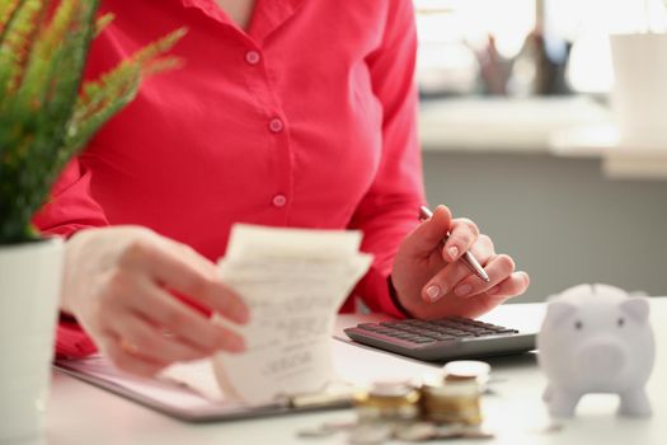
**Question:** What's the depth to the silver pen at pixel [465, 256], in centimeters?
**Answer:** Roughly 153.9cm.

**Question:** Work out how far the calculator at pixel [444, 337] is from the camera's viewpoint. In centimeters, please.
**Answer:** 142.7cm.

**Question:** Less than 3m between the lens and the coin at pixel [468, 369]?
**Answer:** yes

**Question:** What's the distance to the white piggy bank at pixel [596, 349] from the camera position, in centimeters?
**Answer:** Depth: 123.5cm.

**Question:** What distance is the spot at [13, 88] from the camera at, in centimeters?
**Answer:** Its depth is about 116.5cm.

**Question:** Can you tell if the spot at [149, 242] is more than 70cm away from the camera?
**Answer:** yes

